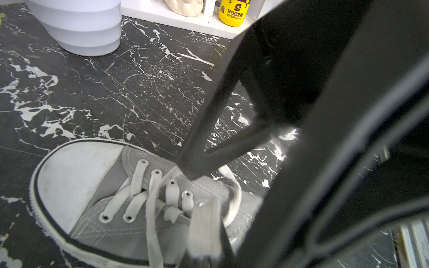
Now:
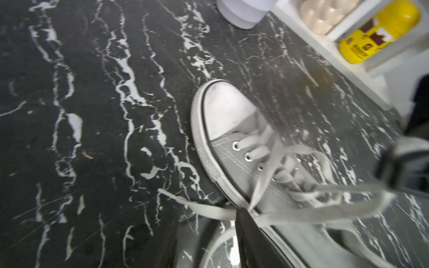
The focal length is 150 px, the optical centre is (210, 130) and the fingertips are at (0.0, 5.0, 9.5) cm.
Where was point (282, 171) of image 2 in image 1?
[167, 210]
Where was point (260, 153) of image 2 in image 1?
[137, 205]
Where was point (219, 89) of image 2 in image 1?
[55, 162]
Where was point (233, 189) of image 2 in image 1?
[130, 265]
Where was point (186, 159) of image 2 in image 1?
[67, 264]
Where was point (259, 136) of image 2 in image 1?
[130, 186]
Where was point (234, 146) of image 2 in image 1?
[103, 218]
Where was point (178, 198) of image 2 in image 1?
out of view
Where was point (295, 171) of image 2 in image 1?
[182, 199]
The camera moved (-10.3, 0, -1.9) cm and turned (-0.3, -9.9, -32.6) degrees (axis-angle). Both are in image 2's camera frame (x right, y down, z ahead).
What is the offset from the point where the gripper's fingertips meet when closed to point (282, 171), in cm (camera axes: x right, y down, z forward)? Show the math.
Match in image 1: (167, 210)
Lens distortion: small
With the camera's turn undone = (167, 210) rotated by (0.3, 9.9, 32.6) degrees = (159, 178)
Parallax in x = 159 − 282 = -123 px
Pixels from centre = 159 − 210 = -51 px
Depth = (focal length × move right − pixels from centre × move ahead) ÷ parallax = (150 × (-10.3) − (-51) × (-1.9)) ÷ (-123) = (-1545 − 96.9) ÷ (-123) = -1641.9 ÷ (-123) = 13.3 cm
Right of the camera ≈ 6.5 cm
Down from the camera ≈ 3.4 cm
Offset = (right, down, depth) − fingertips = (6.5, 3.4, 13.3) − (0.0, 5.0, 9.5) = (6.5, -1.6, 3.8) cm
Between the fingers? no
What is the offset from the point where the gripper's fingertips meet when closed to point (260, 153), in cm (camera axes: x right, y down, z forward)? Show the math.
Match in image 1: (137, 205)
Lens distortion: small
With the camera's turn undone = (137, 205) rotated by (0.3, 9.9, 32.6) degrees = (140, 158)
Parallax in x = 140 − 260 = -120 px
Pixels from centre = 140 − 210 = -70 px
Depth = (focal length × move right − pixels from centre × move ahead) ÷ parallax = (150 × (-10.3) − (-70) × (-1.9)) ÷ (-120) = (-1545 − 133) ÷ (-120) = -1678 ÷ (-120) = 14.0 cm
Right of the camera = (x − centre x) × depth ÷ focal length = (260 − 210) × 14.0 ÷ 150 = 4.7 cm
Down from the camera = (y − centre y) × depth ÷ focal length = (153 − 130) × 14.0 ÷ 150 = 2.1 cm
Offset = (right, down, depth) − fingertips = (4.7, 2.1, 14.0) − (0.0, 5.0, 9.5) = (4.7, -2.9, 4.5) cm
Between the fingers? no
